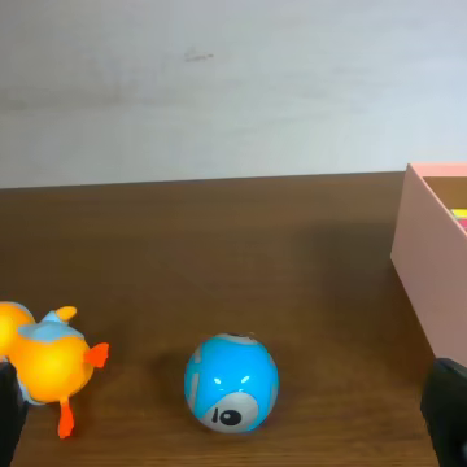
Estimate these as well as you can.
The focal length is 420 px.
Input: i wonder if the ball is wider than 0.037 m
Yes or no?
Output: yes
Input: Find the distance between the orange toy and the camera. Answer in meters. Just the number.
Output: 0.271
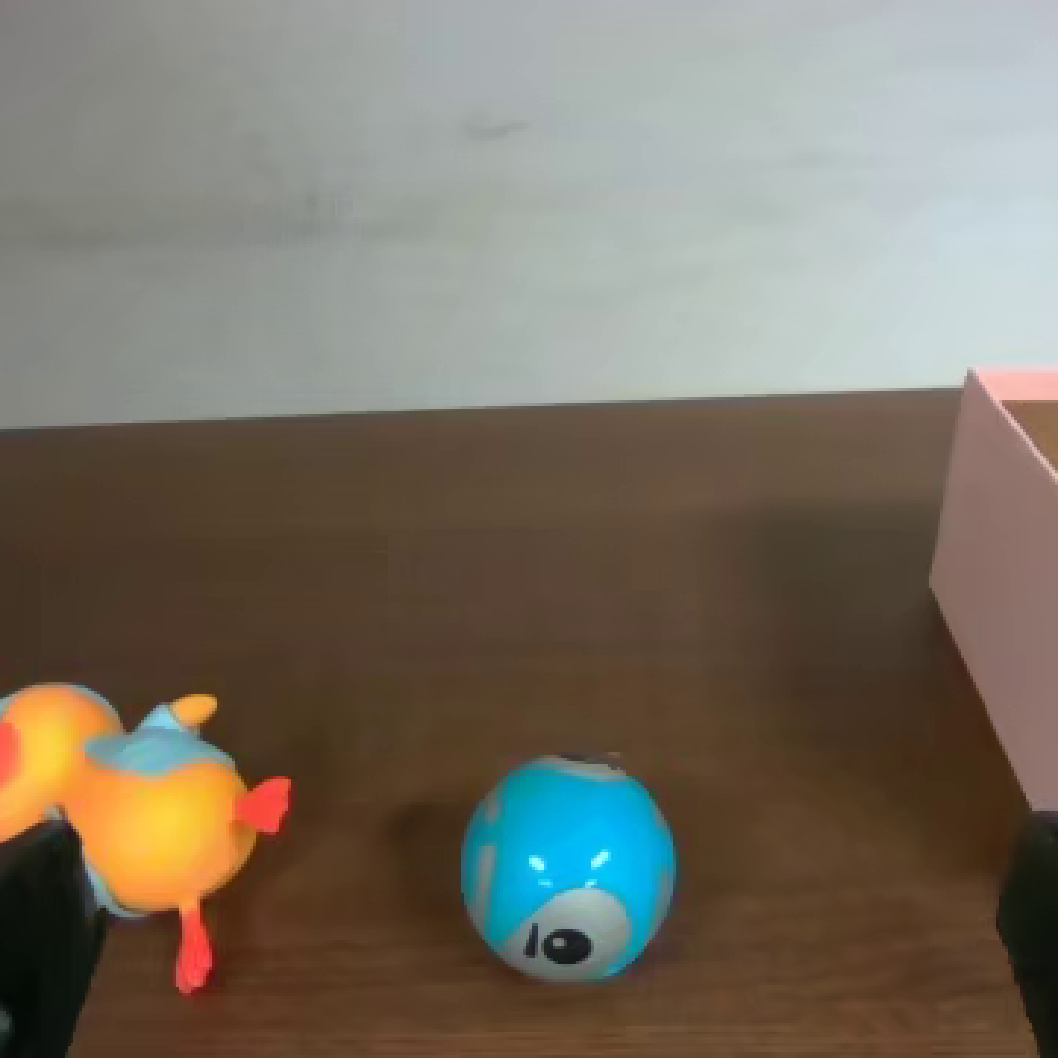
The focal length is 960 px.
Input: Find the distance between the orange toy and the camera. Answer in meters. Just the number.
Output: 0.273
